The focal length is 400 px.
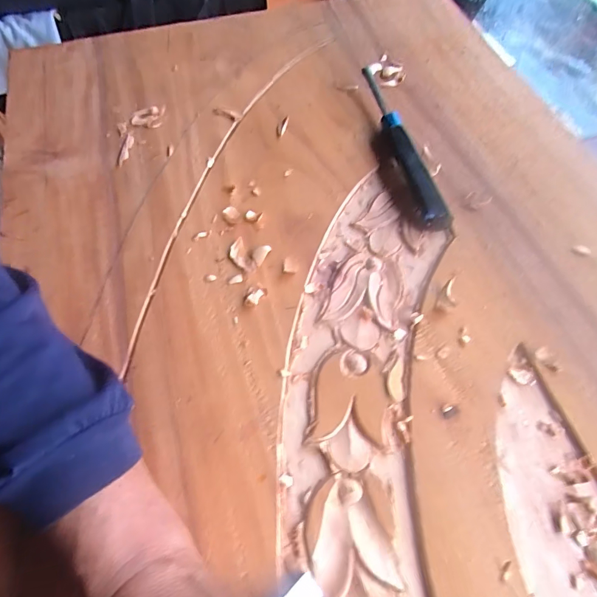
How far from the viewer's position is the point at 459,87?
1.579 ft

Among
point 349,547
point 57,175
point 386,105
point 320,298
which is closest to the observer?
point 349,547

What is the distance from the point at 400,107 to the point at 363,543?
42.9 centimetres

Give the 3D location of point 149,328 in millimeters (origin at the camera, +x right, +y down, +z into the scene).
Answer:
(-123, 25, 332)

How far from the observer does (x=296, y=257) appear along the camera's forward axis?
0.361 metres

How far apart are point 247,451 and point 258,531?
5.0 centimetres

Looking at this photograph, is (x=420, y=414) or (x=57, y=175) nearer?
(x=420, y=414)

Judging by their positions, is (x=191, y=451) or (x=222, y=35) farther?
(x=222, y=35)

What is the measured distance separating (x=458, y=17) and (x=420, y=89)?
0.531 ft

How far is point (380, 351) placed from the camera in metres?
0.323

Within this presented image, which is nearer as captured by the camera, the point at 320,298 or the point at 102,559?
the point at 102,559

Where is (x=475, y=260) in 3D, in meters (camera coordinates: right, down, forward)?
(0.158, -0.034, 0.359)

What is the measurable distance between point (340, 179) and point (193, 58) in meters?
0.272

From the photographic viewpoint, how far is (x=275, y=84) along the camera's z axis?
1.583ft

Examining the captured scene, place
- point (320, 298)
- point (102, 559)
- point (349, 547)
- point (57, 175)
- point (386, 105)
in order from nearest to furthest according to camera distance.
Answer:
point (102, 559) → point (349, 547) → point (320, 298) → point (57, 175) → point (386, 105)

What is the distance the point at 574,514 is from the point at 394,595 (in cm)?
13.0

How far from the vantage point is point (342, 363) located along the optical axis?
1.041 feet

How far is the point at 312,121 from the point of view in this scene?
0.440 m

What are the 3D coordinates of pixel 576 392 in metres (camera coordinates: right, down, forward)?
(0.210, 0.071, 0.304)

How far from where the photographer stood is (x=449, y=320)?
332 mm

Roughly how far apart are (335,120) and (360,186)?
0.310ft

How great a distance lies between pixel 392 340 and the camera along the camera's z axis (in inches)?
12.92

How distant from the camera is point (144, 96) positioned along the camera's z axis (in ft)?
1.528
